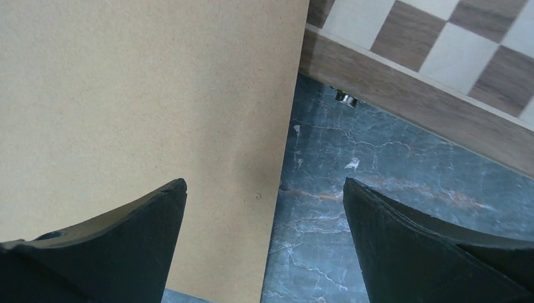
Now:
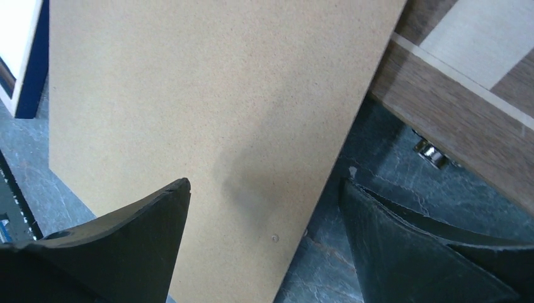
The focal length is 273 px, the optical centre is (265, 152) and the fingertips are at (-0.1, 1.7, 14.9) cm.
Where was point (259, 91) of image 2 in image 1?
[214, 85]
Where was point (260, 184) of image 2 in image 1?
[234, 159]
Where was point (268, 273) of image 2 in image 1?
[259, 225]
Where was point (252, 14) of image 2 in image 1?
[190, 24]
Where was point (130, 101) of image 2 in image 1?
[71, 127]
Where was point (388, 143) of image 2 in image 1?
[316, 100]
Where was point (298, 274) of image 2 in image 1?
[279, 219]
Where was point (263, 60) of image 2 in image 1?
[211, 60]
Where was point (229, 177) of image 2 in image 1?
[204, 163]
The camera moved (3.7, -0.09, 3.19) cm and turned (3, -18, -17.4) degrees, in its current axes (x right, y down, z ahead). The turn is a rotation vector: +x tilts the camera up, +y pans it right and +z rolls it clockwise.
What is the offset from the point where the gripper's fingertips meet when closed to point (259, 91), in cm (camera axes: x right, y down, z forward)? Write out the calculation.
Match in image 1: (214, 85)
Lens distortion: small
With the camera's turn undone = (214, 85) rotated by (-3, 18, 17.4) degrees = (319, 101)
Disparity in x = 319 - 259 = 60 px
Pixels from centre = 319 - 265 = 54 px
Depth = (focal length * move right - pixels from centre * move ahead) / disparity = (273 * 3.7 - 54 * 3.19) / 60 = (1010.1 - 172.26) / 60 = 837.84 / 60 = 14.0 cm
Right of the camera = (x - centre x) * depth / focal length = (259 - 265) * 14.0 / 273 = -0.3 cm
Down from the camera = (y - centre y) * depth / focal length = (91 - 152) * 14.0 / 273 = -3.1 cm
Offset = (right, down, depth) - fingertips = (-0.3, -3.1, 14.0) - (-0.1, 1.7, 14.9) = (-0.2, -4.8, -0.9) cm
If I closed now, would that point be between the fingertips? no
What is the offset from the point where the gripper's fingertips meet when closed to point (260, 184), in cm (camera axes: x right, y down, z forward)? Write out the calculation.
Match in image 1: (234, 159)
Lens distortion: small
With the camera's turn undone = (234, 159) rotated by (-3, 18, 17.4) degrees = (316, 177)
Disparity in x = 316 - 260 = 56 px
Pixels from centre = 316 - 265 = 51 px
Depth = (focal length * move right - pixels from centre * move ahead) / disparity = (273 * 3.7 - 51 * 3.19) / 56 = (1010.1 - 162.69) / 56 = 847.41 / 56 = 15.1 cm
Right of the camera = (x - centre x) * depth / focal length = (260 - 265) * 15.1 / 273 = -0.3 cm
Down from the camera = (y - centre y) * depth / focal length = (184 - 152) * 15.1 / 273 = 1.8 cm
Offset = (right, down, depth) - fingertips = (-0.3, 1.8, 15.1) - (-0.1, 1.7, 14.9) = (-0.2, 0.1, 0.2) cm
If I closed now, would that point be between the fingertips? yes
